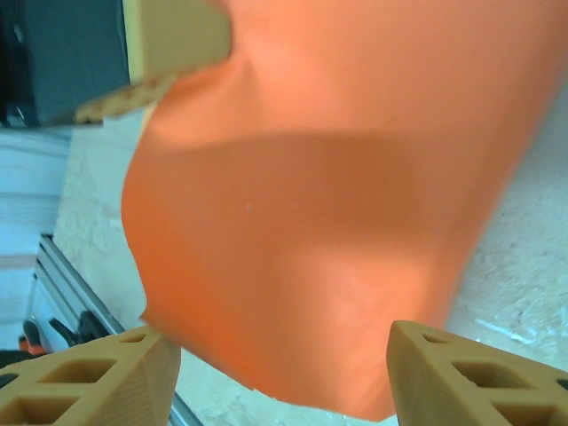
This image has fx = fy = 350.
distance camera to the spot at pixel 106,388 (cm): 6.1
distance between the spot at pixel 106,388 and the spot at pixel 301,105 (cm): 10.8
the spot at pixel 429,281 range from camera (cm): 16.9
depth to the spot at pixel 193,147 (cm): 12.9
the spot at pixel 512,249 vs the spot at pixel 301,105 closest: spot at pixel 301,105
the spot at pixel 39,110 camera distance (cm): 11.7
